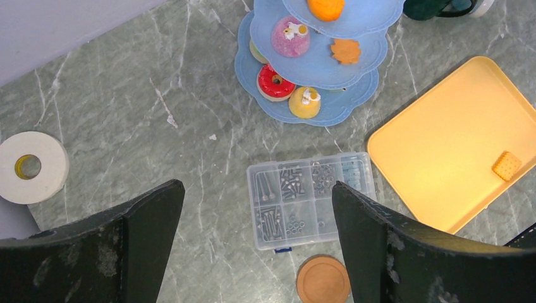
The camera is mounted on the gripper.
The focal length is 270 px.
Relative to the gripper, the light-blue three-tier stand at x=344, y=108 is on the right.
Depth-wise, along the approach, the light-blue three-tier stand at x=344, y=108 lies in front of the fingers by 286 mm.
